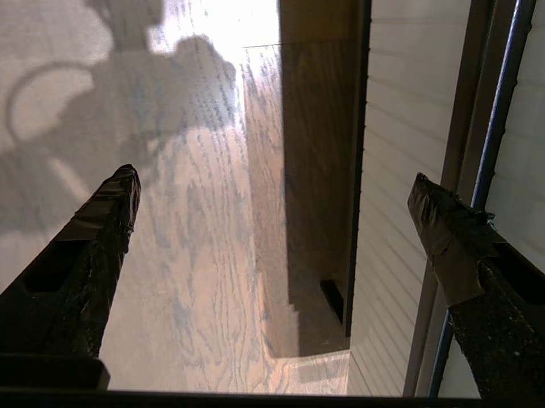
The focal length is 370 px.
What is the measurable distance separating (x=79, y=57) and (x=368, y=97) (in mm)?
287

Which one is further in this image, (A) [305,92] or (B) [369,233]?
(A) [305,92]

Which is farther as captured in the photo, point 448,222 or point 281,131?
point 281,131

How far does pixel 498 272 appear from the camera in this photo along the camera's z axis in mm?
92

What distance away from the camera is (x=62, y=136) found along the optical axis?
0.387 metres

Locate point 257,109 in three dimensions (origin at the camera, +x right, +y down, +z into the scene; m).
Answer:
(-0.018, -0.108, 0.419)

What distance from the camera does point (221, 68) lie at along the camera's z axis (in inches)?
15.42

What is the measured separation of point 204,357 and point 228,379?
0.226ft

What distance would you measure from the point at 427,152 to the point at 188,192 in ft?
0.956

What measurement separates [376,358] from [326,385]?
1.090 feet

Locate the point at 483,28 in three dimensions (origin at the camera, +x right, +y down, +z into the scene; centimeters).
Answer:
(8.7, -7.3, 15.8)

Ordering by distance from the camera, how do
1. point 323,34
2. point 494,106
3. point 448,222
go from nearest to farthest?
1. point 448,222
2. point 494,106
3. point 323,34

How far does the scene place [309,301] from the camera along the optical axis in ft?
1.847

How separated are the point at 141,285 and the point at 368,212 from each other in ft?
1.062

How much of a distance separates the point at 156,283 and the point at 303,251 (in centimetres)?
20.9

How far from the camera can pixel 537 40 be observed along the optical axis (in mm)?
148

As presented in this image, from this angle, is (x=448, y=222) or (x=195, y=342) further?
(x=195, y=342)

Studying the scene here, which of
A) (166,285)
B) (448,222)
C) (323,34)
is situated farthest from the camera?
(166,285)

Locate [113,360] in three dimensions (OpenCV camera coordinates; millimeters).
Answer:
(-243, 239, 535)

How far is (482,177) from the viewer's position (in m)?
0.177

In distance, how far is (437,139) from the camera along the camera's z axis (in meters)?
0.222

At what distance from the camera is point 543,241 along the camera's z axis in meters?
0.161

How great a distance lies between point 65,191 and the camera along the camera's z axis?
41.3 centimetres
